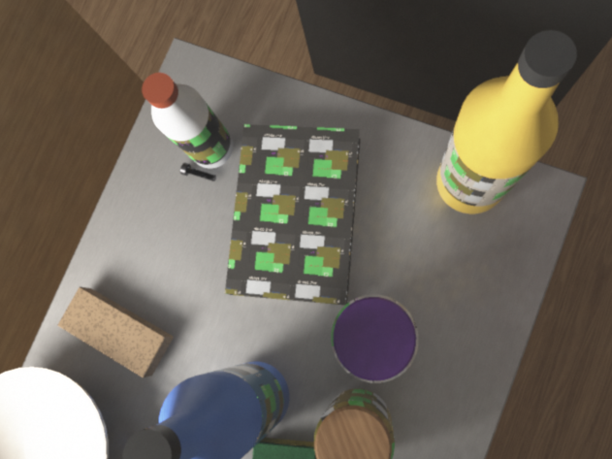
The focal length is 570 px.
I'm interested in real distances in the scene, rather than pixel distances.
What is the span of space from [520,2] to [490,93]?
0.517 m

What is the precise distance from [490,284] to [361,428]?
9.09 inches

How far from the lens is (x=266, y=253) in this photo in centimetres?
62.2

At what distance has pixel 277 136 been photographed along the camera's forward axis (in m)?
0.643

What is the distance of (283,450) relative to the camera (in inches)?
23.00

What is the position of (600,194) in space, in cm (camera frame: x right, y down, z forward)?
(66.4, -7.9, 129.3)

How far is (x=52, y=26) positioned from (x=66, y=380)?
476 mm

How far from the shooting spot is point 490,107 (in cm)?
42.2

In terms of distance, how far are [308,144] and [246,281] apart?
0.167m

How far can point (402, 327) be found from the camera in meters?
0.507

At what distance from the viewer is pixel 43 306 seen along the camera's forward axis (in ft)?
3.281

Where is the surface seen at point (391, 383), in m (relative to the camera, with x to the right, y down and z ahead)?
(0.091, 0.165, 0.613)

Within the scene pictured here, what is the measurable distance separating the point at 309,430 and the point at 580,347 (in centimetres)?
86.3

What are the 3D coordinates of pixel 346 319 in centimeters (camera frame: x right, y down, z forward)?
(3.7, 8.1, 51.4)

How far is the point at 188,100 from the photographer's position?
54.6 centimetres

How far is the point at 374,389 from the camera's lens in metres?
0.614

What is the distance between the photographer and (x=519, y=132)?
418 millimetres

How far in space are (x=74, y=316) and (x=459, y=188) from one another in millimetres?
441
